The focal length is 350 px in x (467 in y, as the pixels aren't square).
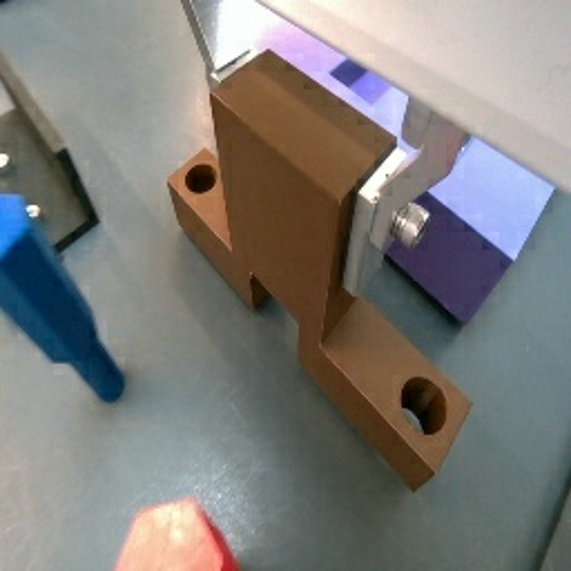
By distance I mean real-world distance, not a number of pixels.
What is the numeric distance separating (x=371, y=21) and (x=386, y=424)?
0.380ft

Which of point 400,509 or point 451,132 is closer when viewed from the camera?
point 451,132

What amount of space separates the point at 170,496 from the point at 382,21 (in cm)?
16.7

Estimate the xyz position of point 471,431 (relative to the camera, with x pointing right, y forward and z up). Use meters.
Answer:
(0.101, 0.181, -0.058)

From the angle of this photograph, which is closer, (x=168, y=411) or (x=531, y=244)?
(x=168, y=411)

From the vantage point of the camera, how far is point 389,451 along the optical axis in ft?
0.513

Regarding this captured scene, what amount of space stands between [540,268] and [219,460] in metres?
0.220

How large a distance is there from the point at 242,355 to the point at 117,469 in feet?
0.246

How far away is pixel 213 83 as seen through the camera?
13.7 cm

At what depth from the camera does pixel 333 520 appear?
163 mm

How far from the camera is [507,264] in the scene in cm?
16.2

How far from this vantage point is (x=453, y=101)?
68 millimetres

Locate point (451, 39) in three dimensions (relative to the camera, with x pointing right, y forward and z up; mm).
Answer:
(32, 64, 34)

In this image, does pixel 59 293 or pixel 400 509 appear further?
pixel 400 509

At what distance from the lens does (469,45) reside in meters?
0.062

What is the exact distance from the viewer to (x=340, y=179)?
0.105 metres

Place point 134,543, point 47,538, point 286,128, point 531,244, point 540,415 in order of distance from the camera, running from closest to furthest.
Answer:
point 134,543, point 286,128, point 47,538, point 540,415, point 531,244

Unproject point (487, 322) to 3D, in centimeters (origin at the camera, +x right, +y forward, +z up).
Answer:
(12.5, 20.8, -1.7)

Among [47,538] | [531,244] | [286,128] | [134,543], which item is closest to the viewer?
[134,543]

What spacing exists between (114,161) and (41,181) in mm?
49

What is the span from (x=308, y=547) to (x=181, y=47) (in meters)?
0.321

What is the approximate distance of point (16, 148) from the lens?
252mm

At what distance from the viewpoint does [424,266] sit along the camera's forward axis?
7.90 inches
